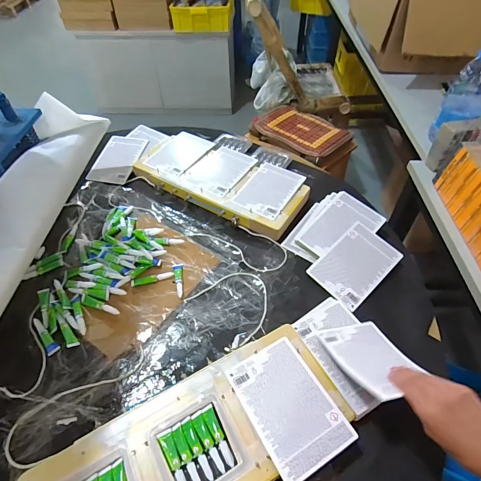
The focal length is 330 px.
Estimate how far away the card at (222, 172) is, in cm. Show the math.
Opposite edges: (180, 179), (256, 160)
Real size ≈ 19.7 cm
Apparent size = √((256 - 180)² + (179 - 160)²) = 78 px
Distance from the camera = focal length · real size / apparent size = 330 · 19.7 / 78 = 83.3 cm
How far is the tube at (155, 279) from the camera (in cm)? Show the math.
Opposite edges: (131, 284), (173, 274)
Real size ≈ 8.5 cm
Apparent size = √((173 - 131)² + (284 - 274)²) = 43 px
Distance from the camera = focal length · real size / apparent size = 330 · 8.5 / 43 = 65.2 cm
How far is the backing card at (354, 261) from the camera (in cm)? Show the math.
Opposite edges: (379, 236), (328, 292)
Real size ≈ 15.2 cm
Apparent size = √((379 - 328)² + (292 - 236)²) = 76 px
Distance from the camera = focal length · real size / apparent size = 330 · 15.2 / 76 = 66.0 cm
